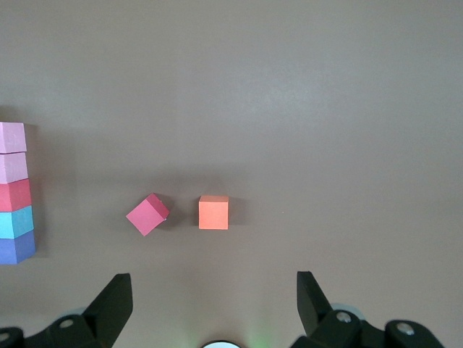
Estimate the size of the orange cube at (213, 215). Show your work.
Actual size ≈ 7.0 cm
Opposite edges: (213, 196), (213, 228)
Size in the image = 228 − 196 = 32 px
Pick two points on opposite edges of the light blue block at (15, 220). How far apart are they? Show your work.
Actual size ≈ 5.6 cm
Opposite edges: (14, 211), (17, 236)
Size in the image = √((17 − 14)² + (236 − 211)²) = 25 px
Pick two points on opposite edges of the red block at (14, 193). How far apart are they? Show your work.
Actual size ≈ 6.1 cm
Opposite edges: (13, 181), (16, 210)
Size in the image = √((16 − 13)² + (210 − 181)²) = 29 px
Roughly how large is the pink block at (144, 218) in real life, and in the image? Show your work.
Actual size ≈ 7.6 cm
Opposite edges: (135, 227), (162, 203)
Size in the image = √((162 − 135)² + (227 − 203)²) = 36 px
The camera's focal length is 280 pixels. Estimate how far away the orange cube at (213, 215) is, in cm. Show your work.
Depth = focal length × actual size / size in the image = 280 × 7.0 / 32 = 61.2 cm
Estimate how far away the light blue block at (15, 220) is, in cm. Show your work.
Depth = focal length × actual size / size in the image = 280 × 5.6 / 25 = 62.7 cm
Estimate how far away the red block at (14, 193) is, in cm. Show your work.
Depth = focal length × actual size / size in the image = 280 × 6.1 / 29 = 58.9 cm
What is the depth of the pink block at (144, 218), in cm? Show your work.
Depth = focal length × actual size / size in the image = 280 × 7.6 / 36 = 59.1 cm
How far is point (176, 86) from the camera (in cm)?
60.3
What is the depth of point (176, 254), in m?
0.665
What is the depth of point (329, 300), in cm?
68.7
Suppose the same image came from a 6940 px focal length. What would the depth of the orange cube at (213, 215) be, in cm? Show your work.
Depth = focal length × actual size / size in the image = 6940 × 7.0 / 32 = 1518.1 cm
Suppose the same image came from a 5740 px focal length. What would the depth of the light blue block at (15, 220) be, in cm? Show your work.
Depth = focal length × actual size / size in the image = 5740 × 5.6 / 25 = 1285.8 cm
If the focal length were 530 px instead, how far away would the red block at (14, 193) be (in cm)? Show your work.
Depth = focal length × actual size / size in the image = 530 × 6.1 / 29 = 111.5 cm
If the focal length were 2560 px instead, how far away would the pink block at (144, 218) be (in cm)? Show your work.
Depth = focal length × actual size / size in the image = 2560 × 7.6 / 36 = 540.4 cm
